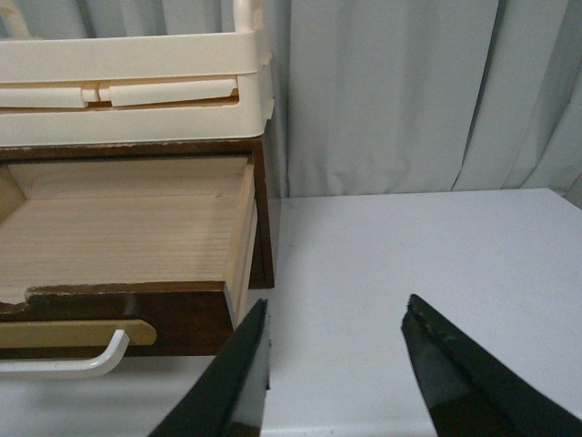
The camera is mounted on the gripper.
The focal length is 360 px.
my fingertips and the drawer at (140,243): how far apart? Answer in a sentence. The gap is 338 mm.
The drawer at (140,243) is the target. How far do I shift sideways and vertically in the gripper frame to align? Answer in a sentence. It's 173 mm left and 146 mm down in the gripper's frame.
